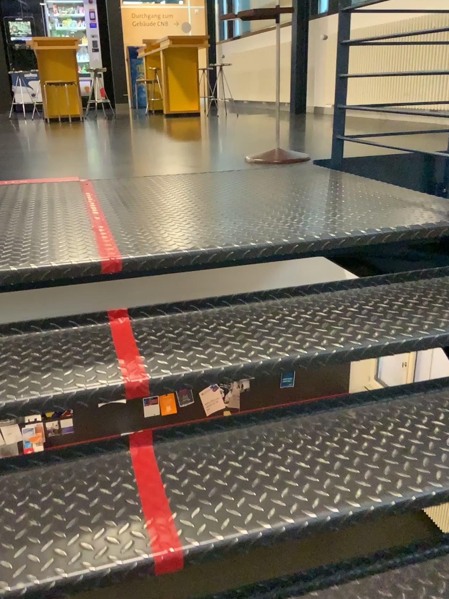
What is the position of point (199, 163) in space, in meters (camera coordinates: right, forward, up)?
(-0.12, 2.77, 0.68)

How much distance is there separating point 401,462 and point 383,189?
1156 mm

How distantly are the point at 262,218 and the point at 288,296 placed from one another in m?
0.28

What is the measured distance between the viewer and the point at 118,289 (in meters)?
2.40

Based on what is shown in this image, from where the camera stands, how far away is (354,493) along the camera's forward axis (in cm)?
105

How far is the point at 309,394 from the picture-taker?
1.30 m

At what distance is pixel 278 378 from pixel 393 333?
1.00 ft

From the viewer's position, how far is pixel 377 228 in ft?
5.10

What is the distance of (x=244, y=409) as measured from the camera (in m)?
1.26

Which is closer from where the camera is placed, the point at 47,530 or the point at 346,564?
the point at 47,530

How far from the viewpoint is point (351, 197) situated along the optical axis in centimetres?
192

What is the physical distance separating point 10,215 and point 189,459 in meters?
1.05

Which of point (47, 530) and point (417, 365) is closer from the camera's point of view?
point (47, 530)

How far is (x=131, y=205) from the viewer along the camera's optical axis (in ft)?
6.26

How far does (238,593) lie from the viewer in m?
1.03

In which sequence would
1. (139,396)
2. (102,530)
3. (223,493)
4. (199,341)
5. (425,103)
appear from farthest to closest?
(425,103) > (199,341) > (139,396) > (223,493) > (102,530)

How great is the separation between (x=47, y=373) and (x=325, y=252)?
823 millimetres

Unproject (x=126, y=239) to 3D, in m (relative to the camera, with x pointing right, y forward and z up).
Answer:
(-0.27, 1.51, 0.16)

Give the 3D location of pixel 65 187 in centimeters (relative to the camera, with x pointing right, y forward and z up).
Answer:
(-62, 219, 44)

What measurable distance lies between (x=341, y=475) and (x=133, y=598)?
45 centimetres

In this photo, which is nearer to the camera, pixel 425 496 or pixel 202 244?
pixel 425 496

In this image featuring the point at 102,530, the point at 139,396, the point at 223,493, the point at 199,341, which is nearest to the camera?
the point at 102,530

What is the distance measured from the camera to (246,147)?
10.4ft
